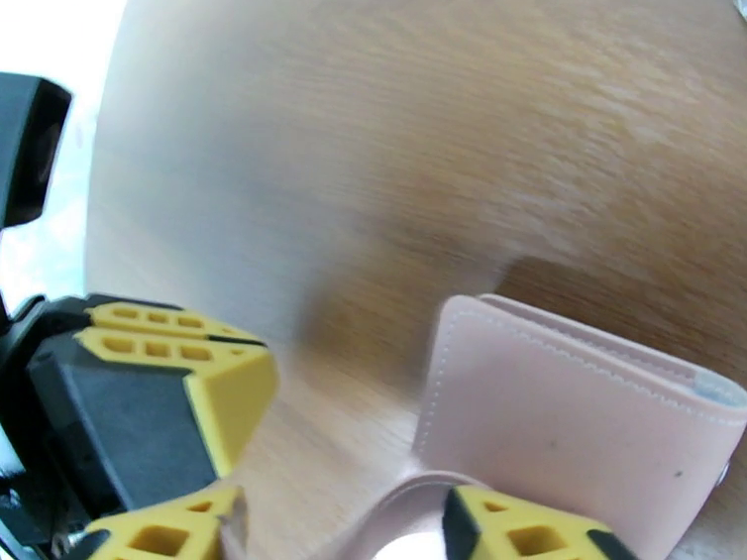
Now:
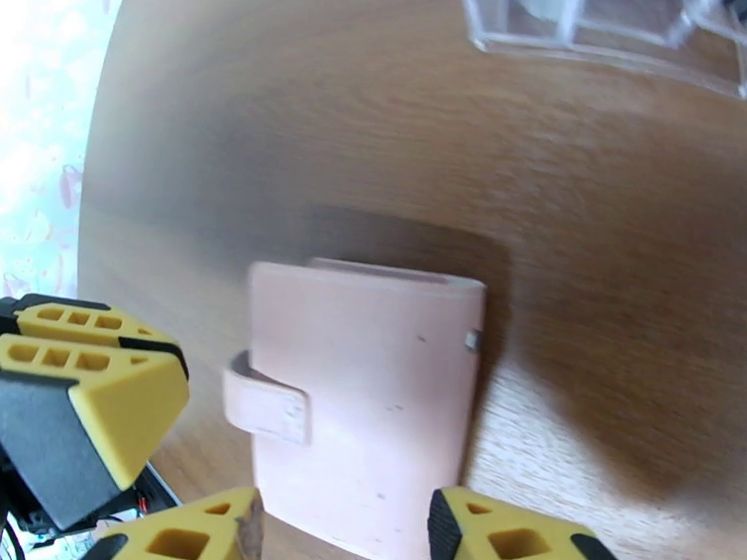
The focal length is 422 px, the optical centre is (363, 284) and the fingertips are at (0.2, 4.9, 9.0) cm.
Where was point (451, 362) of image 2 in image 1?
[694, 500]
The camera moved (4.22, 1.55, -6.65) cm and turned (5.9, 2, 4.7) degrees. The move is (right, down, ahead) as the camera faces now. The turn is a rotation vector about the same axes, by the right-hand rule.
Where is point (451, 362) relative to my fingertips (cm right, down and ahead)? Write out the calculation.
Same point in image 1: (694, 500)
Lens distortion: too large to triangulate
Depth ≈ 11.7 cm
Right of the camera = (x - centre x) * depth / focal length = (451 - 363) * 11.7 / 422 = 2.4 cm
Down from the camera = (y - centre y) * depth / focal length = (362 - 284) * 11.7 / 422 = 2.2 cm
Offset = (right, down, depth) - fingertips = (2.4, 2.2, 11.7) - (0.2, 4.9, 9.0) = (2.2, -2.7, 2.7) cm
Between the fingers? no
